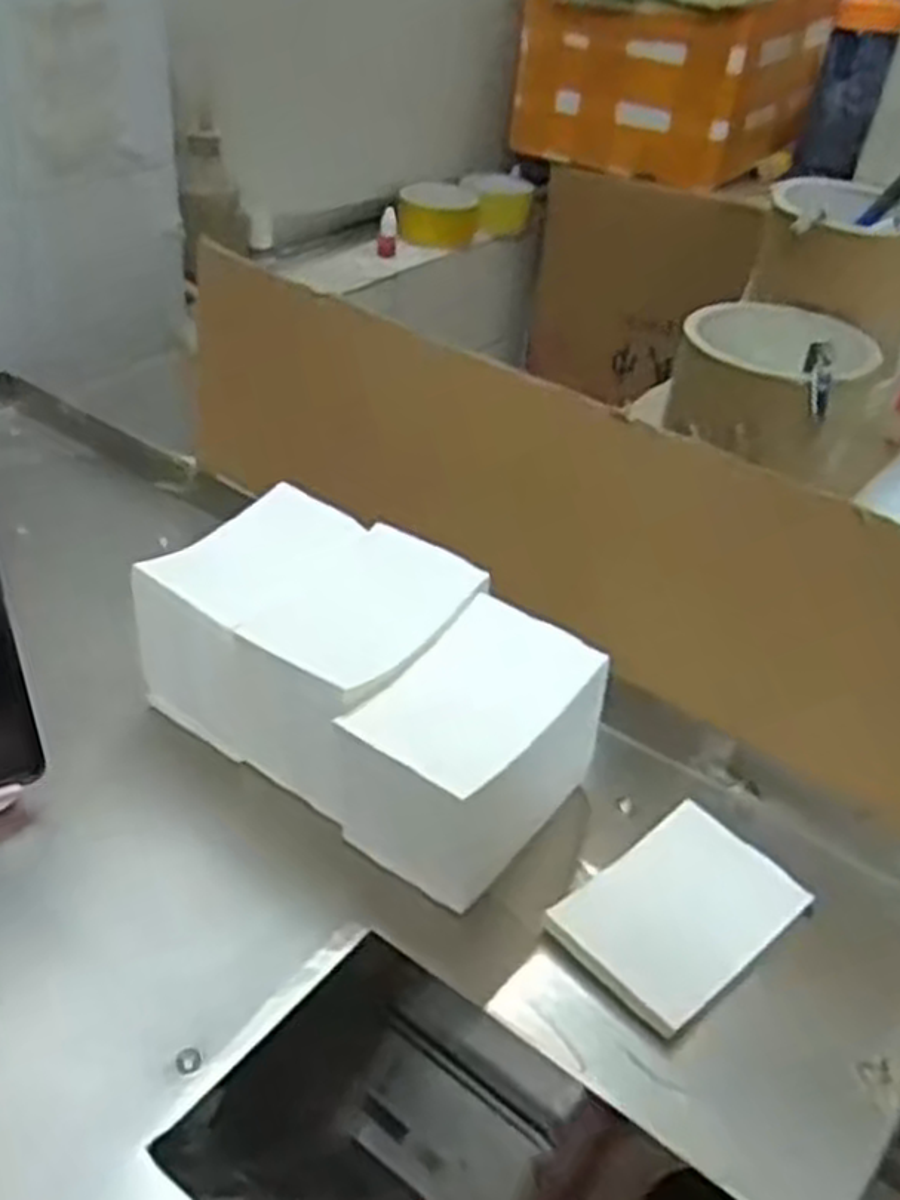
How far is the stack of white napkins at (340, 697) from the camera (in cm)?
50.3
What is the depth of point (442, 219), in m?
1.226
